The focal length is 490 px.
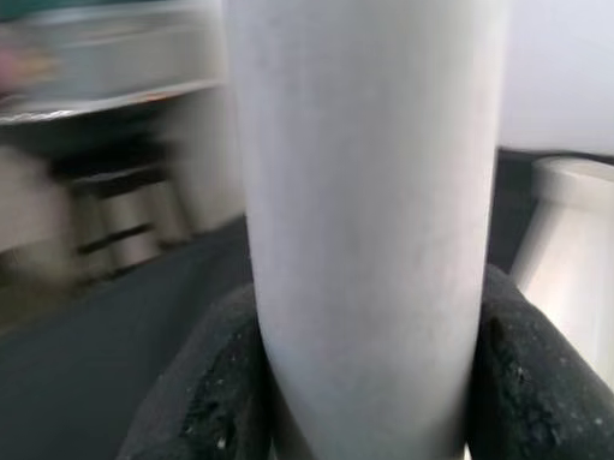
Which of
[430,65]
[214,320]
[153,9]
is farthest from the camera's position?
[153,9]

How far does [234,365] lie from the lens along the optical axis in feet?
0.221

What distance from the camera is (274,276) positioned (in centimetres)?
6.3

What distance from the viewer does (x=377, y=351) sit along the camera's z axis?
61 mm

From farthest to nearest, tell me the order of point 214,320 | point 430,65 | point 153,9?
point 153,9
point 214,320
point 430,65

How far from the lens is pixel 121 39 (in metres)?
0.869

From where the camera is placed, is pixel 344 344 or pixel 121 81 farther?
pixel 121 81

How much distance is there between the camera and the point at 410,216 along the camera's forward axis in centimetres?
5.6

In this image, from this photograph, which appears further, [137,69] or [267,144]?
[137,69]

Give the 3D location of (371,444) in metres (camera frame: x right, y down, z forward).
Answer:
(0.009, 0.030, 0.066)

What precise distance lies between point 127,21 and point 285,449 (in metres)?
0.934

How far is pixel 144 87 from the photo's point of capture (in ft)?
2.977

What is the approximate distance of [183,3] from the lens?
884mm

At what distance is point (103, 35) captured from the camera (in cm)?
86.0

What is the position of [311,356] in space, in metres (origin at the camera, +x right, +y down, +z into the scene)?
(0.001, 0.017, 0.064)

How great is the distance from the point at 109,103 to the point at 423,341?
0.956 metres

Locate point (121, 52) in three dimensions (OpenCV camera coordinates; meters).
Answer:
(-0.328, -0.316, 0.876)

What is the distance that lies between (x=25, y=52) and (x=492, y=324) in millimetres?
1067

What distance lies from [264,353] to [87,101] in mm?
956

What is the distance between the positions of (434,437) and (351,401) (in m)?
0.014

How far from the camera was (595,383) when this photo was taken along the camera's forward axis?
0.195ft

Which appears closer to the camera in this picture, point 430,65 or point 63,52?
point 430,65
